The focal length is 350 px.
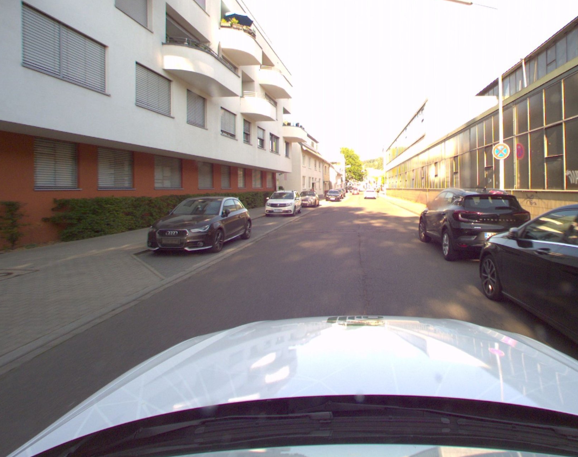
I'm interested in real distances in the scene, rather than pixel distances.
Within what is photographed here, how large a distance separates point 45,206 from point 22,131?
8.20ft

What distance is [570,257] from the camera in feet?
9.12

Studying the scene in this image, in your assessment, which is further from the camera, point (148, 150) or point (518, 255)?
point (148, 150)

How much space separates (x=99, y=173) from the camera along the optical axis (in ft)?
45.9

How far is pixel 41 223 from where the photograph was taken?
11874mm

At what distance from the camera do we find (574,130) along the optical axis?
7.65 metres

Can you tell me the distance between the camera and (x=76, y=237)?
12137mm

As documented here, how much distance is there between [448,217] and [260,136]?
21.3 m

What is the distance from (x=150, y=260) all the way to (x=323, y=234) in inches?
211

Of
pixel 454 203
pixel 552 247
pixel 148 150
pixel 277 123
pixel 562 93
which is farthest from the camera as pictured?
pixel 277 123

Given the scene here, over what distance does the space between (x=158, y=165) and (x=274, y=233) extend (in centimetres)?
730

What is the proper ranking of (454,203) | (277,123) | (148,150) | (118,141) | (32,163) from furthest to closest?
(277,123) → (148,150) → (118,141) → (32,163) → (454,203)

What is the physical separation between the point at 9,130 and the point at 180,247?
5.59m

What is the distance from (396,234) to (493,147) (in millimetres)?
4986

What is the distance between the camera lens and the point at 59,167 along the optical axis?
487 inches

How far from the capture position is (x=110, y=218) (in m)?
13.3

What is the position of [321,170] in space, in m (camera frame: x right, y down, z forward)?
(5.53, -9.31, 55.59)

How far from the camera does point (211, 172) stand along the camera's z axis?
22.3m

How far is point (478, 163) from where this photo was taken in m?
15.0

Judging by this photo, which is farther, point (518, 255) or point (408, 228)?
point (408, 228)

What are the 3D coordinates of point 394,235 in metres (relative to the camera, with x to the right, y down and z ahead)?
(3.46, 0.24, 10.93)

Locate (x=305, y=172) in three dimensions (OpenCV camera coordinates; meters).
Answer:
(2.22, -6.84, 42.76)
